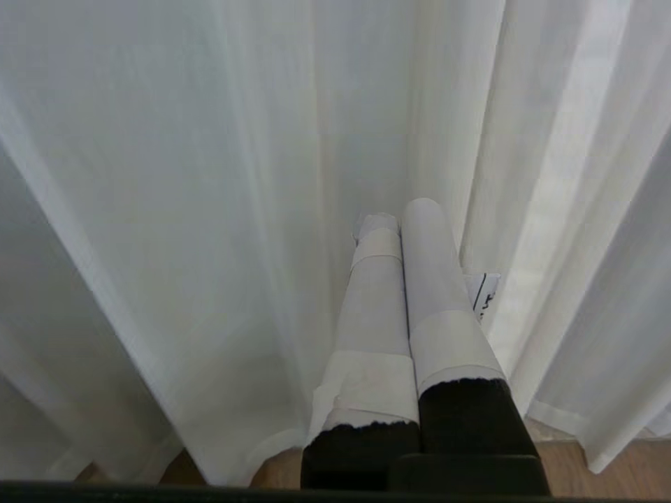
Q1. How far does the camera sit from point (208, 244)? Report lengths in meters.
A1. Roughly 0.530 m.

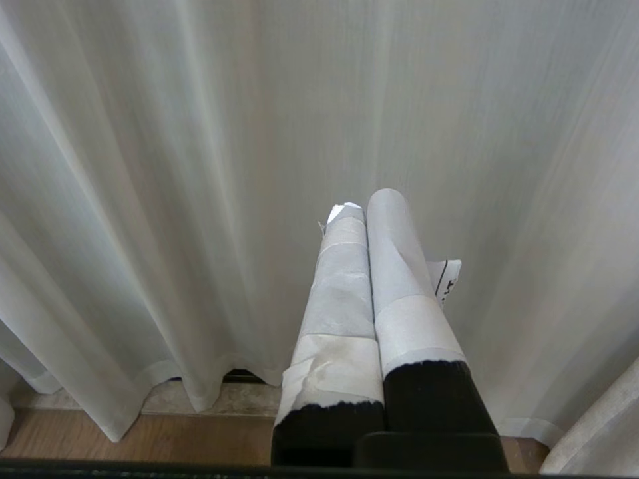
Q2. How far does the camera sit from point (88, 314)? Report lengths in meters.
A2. Roughly 0.729 m.

